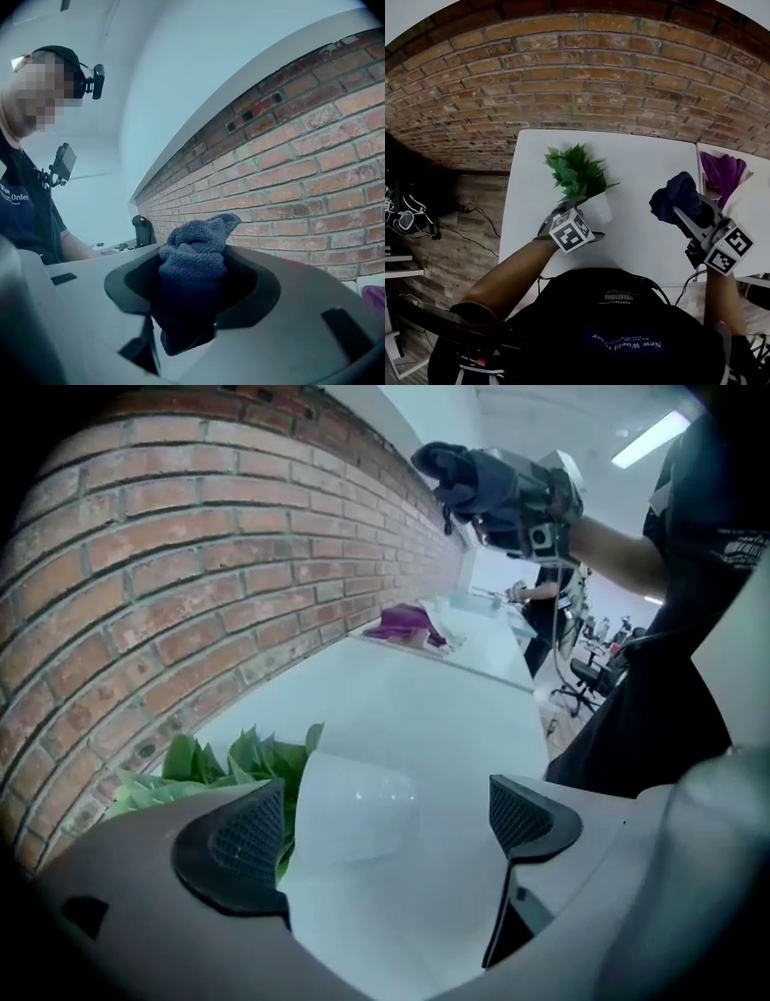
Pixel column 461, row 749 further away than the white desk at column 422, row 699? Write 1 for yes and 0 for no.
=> 0
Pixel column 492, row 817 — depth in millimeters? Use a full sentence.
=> The camera sees pixel column 492, row 817 at a depth of 74mm.
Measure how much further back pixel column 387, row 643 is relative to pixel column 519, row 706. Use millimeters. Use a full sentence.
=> The difference in camera distance, pixel column 387, row 643 minus pixel column 519, row 706, is 194mm.
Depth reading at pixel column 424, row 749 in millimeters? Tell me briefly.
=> The camera is separated from pixel column 424, row 749 by 290mm.
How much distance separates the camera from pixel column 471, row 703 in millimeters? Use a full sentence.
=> The estimated depth of pixel column 471, row 703 from the camera is 385mm.
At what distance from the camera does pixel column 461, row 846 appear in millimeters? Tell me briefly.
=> The camera is separated from pixel column 461, row 846 by 176mm.
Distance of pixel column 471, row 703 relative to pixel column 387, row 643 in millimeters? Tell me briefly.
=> Pixel column 387, row 643 and pixel column 471, row 703 are 327mm apart.
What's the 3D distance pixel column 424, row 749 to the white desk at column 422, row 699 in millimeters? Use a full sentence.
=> distance from pixel column 424, row 749 to the white desk at column 422, row 699 is roughly 122mm
